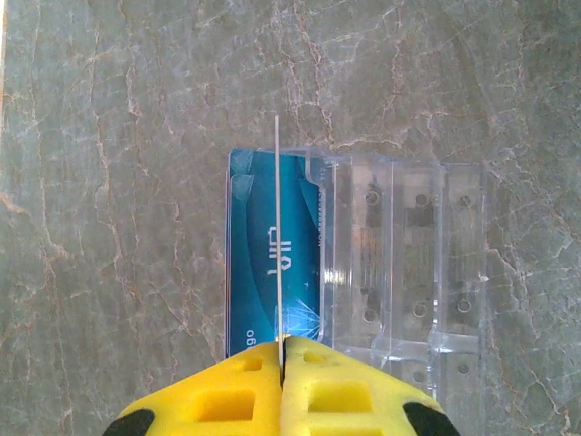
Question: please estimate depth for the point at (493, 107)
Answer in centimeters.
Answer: ~23.0 cm

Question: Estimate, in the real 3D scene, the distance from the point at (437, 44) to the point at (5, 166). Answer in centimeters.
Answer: ~38.0 cm

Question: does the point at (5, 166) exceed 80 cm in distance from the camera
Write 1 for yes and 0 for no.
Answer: 0

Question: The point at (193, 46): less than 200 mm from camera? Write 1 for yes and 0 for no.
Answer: 0

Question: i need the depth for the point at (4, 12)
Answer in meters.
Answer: ~0.363 m

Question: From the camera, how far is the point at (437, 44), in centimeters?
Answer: ~23.9 cm

